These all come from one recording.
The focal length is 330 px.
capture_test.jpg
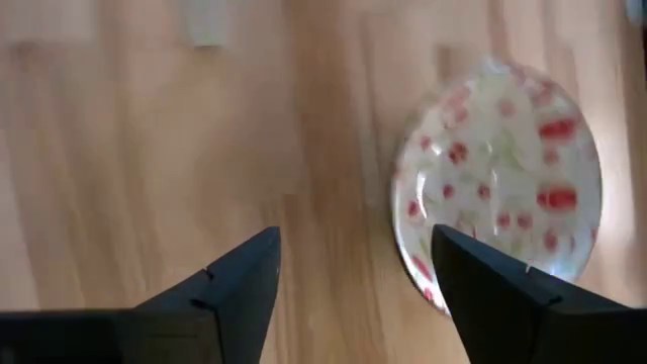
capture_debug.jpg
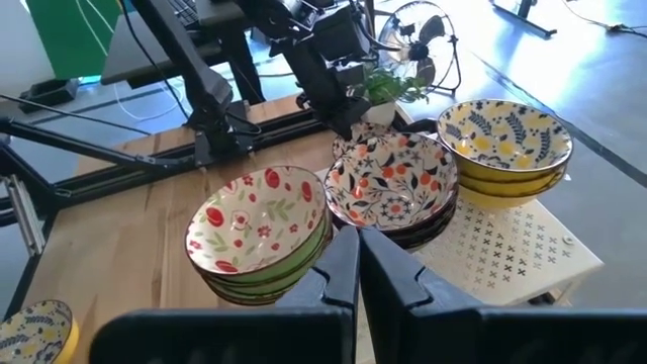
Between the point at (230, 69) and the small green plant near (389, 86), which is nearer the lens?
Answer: the small green plant near (389, 86)
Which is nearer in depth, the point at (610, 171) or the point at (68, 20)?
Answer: the point at (610, 171)
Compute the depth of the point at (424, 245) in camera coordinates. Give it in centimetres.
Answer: 27.6 centimetres
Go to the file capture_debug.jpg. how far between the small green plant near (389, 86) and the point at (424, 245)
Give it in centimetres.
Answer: 42.8 centimetres
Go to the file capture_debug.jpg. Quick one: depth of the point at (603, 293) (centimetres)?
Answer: 129.9 centimetres
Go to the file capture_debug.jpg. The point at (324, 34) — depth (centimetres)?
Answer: 48.4 centimetres
